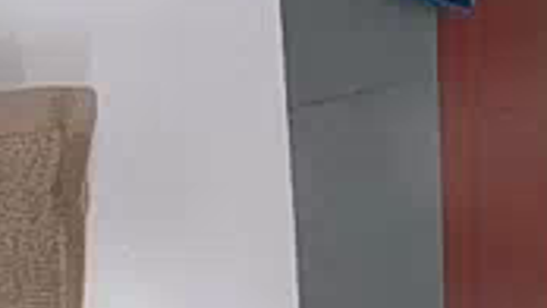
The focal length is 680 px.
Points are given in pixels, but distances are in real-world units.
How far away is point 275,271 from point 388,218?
1.611m

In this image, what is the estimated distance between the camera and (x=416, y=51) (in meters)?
1.948

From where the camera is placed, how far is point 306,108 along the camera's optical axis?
1.620 m

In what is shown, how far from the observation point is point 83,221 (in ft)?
0.759

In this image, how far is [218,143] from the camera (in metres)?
0.300

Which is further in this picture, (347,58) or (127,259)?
(347,58)

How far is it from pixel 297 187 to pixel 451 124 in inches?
27.24

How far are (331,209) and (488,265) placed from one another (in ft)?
2.841

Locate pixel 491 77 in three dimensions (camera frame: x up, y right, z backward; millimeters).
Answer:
(239, 661, -2271)

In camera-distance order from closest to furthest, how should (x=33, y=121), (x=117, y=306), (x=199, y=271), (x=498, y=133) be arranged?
(x=33, y=121), (x=117, y=306), (x=199, y=271), (x=498, y=133)

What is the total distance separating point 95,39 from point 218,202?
94 millimetres

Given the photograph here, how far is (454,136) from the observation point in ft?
7.010

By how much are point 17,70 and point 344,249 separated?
1.591 metres

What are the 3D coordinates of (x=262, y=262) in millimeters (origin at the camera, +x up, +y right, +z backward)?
(-51, -7, -327)

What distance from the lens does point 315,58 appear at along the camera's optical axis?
64.21 inches

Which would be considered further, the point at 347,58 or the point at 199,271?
the point at 347,58

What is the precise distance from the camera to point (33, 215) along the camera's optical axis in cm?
22.2

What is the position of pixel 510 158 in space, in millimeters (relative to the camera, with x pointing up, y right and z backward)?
(-16, 756, -2400)

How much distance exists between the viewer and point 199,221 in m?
0.296

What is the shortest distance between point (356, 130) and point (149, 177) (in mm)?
1524

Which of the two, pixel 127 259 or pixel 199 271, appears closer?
pixel 127 259

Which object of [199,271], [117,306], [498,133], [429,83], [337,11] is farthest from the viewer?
[498,133]

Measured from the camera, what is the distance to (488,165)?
229.7 centimetres
